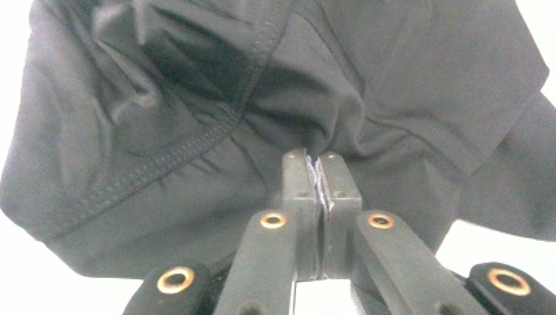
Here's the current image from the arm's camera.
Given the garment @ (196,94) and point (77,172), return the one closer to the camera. Point (77,172)
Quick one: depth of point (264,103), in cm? 12.1 cm
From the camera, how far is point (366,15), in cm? 13.6 cm
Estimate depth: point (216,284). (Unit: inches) 2.4 in
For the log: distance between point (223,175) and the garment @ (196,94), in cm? 3.6 cm
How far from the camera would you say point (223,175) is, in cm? 11.7 cm
